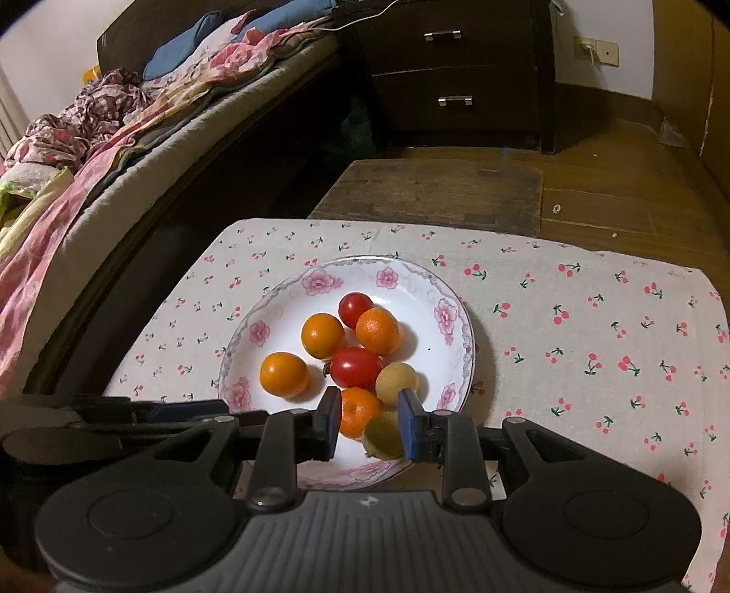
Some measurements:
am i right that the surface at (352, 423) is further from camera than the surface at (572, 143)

Nope.

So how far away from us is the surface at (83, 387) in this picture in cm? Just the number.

29.9

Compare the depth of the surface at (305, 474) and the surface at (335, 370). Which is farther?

surface at (335, 370)

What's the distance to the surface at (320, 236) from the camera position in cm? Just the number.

35.9

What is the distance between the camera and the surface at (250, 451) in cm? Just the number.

8.5

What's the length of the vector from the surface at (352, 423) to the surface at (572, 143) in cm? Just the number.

107.3

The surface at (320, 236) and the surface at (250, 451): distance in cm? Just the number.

30.2

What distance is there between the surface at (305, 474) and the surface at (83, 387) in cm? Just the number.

32.5

